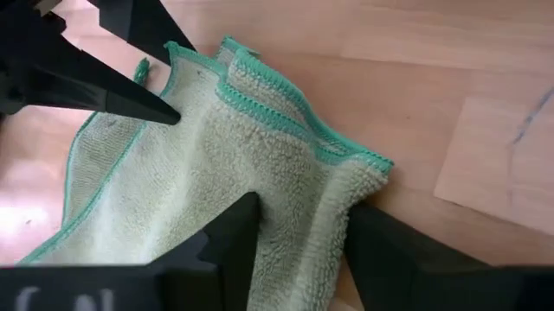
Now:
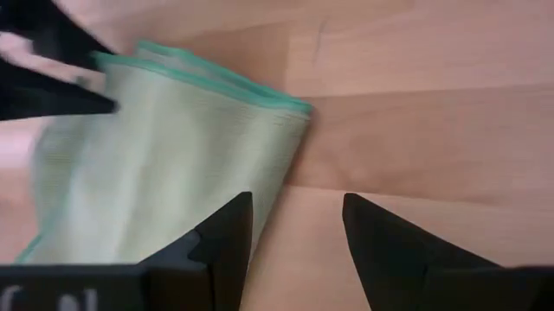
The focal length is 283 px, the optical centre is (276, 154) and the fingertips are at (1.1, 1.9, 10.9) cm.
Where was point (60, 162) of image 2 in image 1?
[100, 159]
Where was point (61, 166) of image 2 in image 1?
[100, 163]
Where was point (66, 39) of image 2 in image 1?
[144, 17]
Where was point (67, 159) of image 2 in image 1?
[109, 157]
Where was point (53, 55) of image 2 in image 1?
[122, 34]
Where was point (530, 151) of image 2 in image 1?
out of view
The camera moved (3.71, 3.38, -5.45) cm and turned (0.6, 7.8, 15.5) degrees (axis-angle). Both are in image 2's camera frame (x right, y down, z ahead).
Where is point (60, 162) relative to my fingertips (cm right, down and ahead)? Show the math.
In image 1: (100, 159)
Lens distortion: small
With the camera's turn undone = (100, 159) rotated by (-0.6, -7.8, -15.5) degrees = (51, 220)
Parallax in y = 220 - 162 = 58 px
Pixels from centre = 220 - 154 = 66 px
Depth = (focal length * move down - pixels from centre * move ahead) / parallax = (283 * 3.38 - 66 * (-5.45)) / 58 = (956.54 - (-359.7)) / 58 = 1316.24 / 58 = 22.7 cm
Right of the camera ≈ -17.6 cm
Down from the camera ≈ 0.7 cm
From the fingertips = (right, down, depth) - fingertips = (-17.6, 0.7, 22.7) - (1.1, 1.9, 10.9) = (-18.7, -1.2, 11.8) cm
If I closed now, would that point be between the fingertips? no
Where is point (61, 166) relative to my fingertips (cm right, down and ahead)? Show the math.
In image 1: (100, 163)
Lens distortion: small
With the camera's turn undone = (100, 163) rotated by (-0.6, -7.8, -15.5) degrees = (52, 224)
Parallax in y = 224 - 166 = 58 px
Pixels from centre = 224 - 154 = 70 px
Depth = (focal length * move down - pixels from centre * move ahead) / parallax = (283 * 3.38 - 70 * (-5.45)) / 58 = (956.54 - (-381.5)) / 58 = 1338.04 / 58 = 23.1 cm
Right of the camera ≈ -17.9 cm
Down from the camera ≈ 1.0 cm
From the fingertips = (right, down, depth) - fingertips = (-17.9, 1.0, 23.1) - (1.1, 1.9, 10.9) = (-19.0, -0.9, 12.2) cm
If I closed now, would that point be between the fingertips? no
